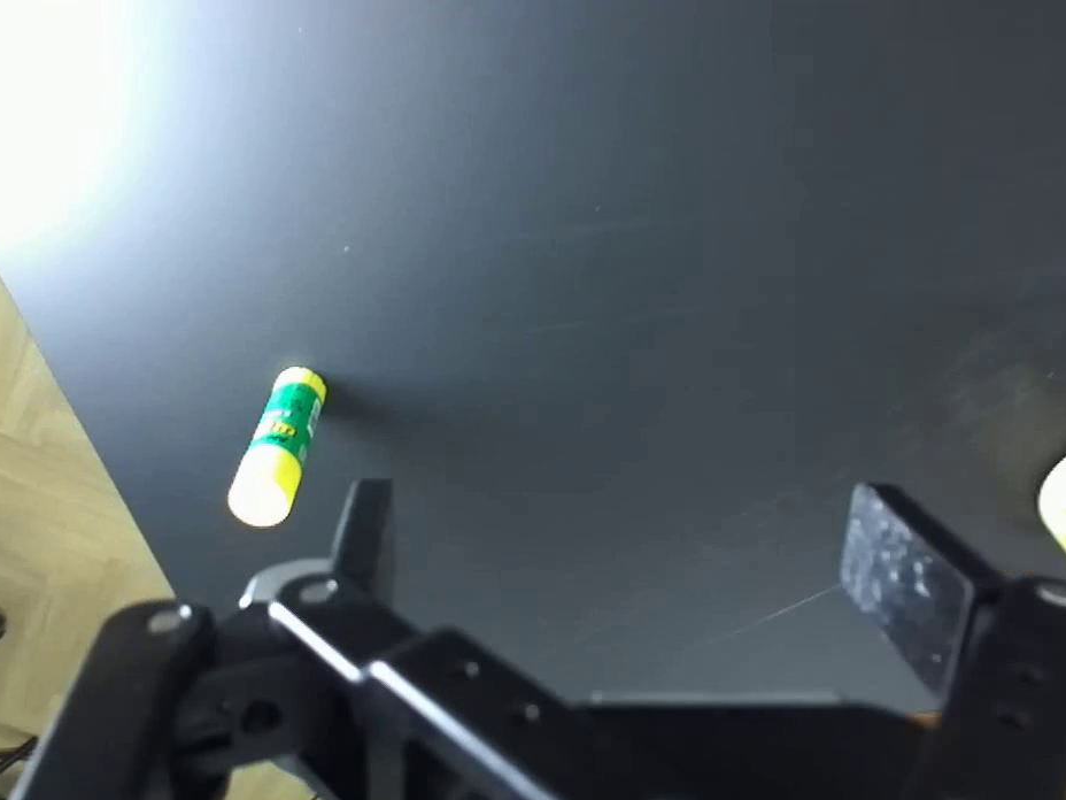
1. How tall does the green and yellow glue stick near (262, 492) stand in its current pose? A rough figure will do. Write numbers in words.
Twelve centimetres
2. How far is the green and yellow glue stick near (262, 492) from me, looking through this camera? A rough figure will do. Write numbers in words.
Forty-two centimetres
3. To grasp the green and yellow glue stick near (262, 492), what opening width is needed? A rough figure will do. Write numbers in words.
Three centimetres
